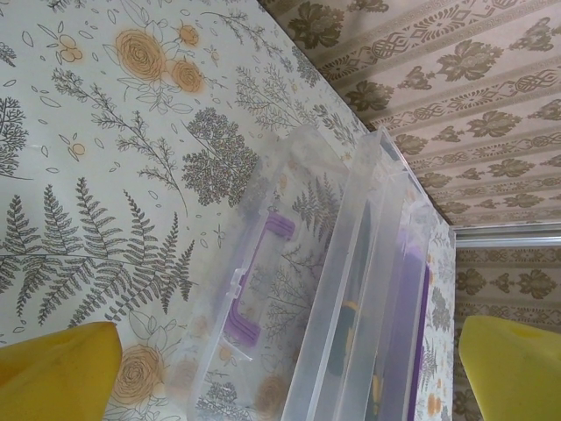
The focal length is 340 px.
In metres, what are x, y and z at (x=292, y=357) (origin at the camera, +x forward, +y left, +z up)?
(0.363, -0.009, -0.156)

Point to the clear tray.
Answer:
(351, 289)

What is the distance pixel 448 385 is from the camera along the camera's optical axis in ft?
2.38

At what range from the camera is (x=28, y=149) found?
0.668 feet

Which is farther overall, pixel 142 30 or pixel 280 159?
pixel 280 159

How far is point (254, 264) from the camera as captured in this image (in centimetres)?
33.4

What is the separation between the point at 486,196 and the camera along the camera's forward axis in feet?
2.37

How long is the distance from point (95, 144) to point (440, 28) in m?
0.39

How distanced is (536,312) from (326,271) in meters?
0.76

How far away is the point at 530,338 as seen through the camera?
0.246ft

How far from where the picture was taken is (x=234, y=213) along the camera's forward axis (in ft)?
1.05

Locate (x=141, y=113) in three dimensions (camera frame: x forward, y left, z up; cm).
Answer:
(26.0, 10.9, 7.5)

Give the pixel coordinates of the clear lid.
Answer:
[254,281]

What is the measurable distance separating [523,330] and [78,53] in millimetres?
282

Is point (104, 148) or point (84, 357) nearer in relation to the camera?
point (84, 357)

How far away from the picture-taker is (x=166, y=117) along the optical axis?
0.908 feet

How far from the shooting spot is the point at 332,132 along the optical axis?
1.531 ft

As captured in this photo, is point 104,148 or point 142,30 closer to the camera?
point 104,148

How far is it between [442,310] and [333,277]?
0.63 m
